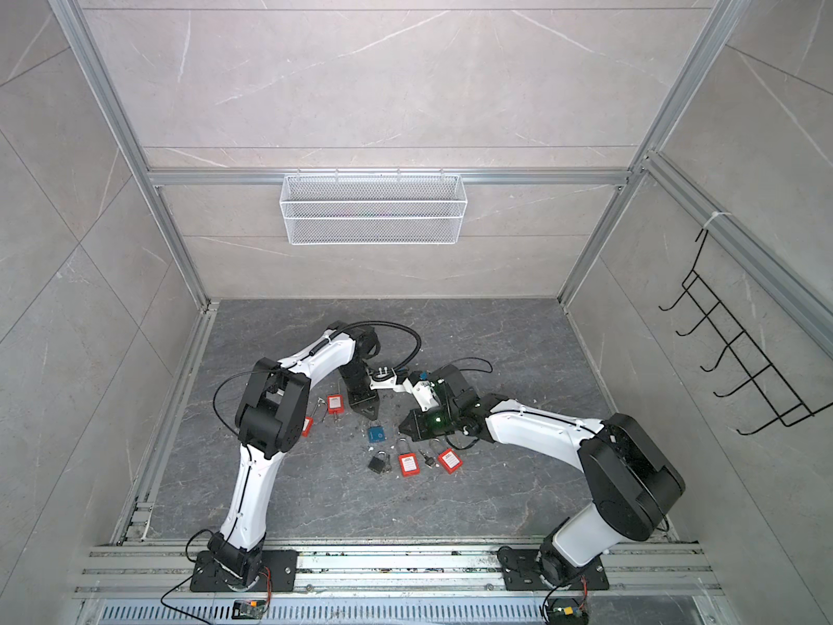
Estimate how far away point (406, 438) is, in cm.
93.0
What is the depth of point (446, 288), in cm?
123.5
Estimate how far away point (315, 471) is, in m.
0.886
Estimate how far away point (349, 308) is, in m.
1.216
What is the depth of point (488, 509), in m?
0.832
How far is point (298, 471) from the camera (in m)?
0.883
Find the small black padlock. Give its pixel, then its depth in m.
(377, 463), 0.892 m
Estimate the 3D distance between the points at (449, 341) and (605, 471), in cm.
69.0
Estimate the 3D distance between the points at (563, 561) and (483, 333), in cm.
63.6
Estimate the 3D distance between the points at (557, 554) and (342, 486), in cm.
43.7
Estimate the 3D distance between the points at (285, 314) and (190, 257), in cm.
33.0
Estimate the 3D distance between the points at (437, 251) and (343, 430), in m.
0.585
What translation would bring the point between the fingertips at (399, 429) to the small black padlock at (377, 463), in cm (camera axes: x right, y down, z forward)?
-4.9, 8.2, 0.9
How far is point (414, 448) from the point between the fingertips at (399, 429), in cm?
7.6
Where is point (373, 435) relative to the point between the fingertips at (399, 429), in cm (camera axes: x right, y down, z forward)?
-6.0, 2.6, 4.3
